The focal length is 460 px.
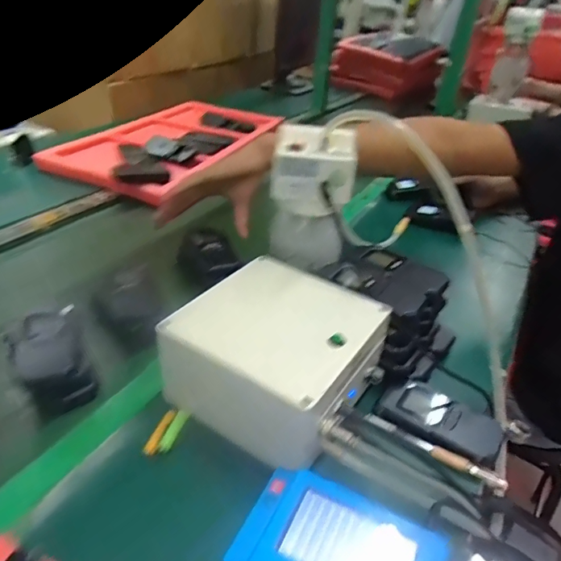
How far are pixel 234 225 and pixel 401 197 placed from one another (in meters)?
0.399

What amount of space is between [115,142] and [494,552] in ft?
3.303

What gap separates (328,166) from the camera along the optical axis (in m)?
0.461

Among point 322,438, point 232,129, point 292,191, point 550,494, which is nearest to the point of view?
point 322,438

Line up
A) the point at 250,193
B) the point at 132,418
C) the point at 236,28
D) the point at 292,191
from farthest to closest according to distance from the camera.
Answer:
1. the point at 236,28
2. the point at 250,193
3. the point at 292,191
4. the point at 132,418

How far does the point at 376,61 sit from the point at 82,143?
107.0cm

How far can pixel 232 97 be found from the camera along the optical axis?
1.643 m

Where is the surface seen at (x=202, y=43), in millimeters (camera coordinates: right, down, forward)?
(-245, -747, 1459)

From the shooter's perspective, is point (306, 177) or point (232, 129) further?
point (232, 129)

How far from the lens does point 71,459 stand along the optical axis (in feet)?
1.334

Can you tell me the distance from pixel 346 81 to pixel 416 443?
60.59 inches

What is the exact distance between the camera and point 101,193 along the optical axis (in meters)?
0.850

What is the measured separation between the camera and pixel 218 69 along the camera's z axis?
1.546m

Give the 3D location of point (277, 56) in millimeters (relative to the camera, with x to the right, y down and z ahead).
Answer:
(-9, -731, 1514)

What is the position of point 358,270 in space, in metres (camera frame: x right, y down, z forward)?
(0.087, -0.011, 0.517)

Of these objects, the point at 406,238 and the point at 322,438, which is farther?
the point at 406,238

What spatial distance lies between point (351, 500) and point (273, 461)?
0.079m

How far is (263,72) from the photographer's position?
1.585 metres

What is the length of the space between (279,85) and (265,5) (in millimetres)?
283

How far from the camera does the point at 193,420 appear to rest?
0.429m

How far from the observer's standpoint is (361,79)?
1657mm

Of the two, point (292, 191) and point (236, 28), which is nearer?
point (292, 191)

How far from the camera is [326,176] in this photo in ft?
1.533
